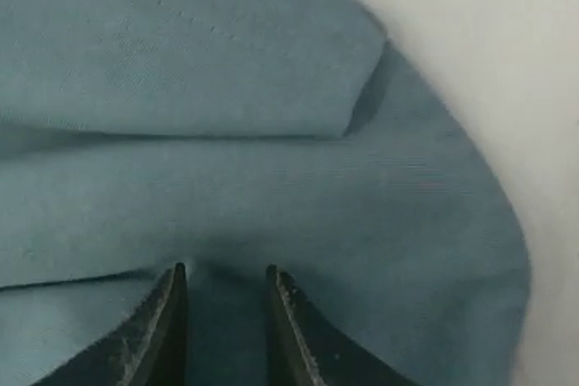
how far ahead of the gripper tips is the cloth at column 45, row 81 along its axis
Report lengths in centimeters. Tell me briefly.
3.7 centimetres or so.
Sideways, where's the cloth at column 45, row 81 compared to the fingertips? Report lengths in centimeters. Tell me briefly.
4.2 centimetres left or so.
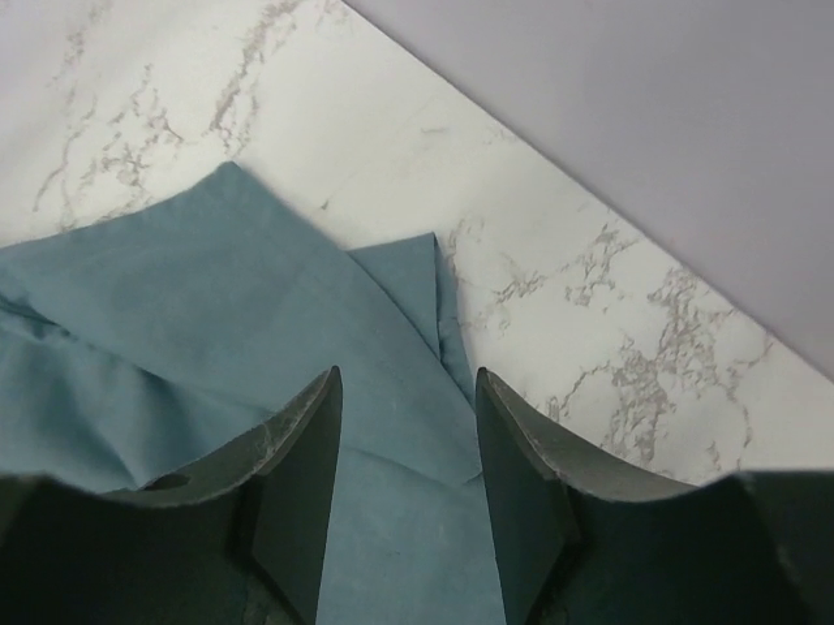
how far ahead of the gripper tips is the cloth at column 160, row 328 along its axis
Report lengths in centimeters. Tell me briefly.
6.8 centimetres or so.
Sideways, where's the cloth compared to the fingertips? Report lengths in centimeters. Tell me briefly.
11.6 centimetres left or so.
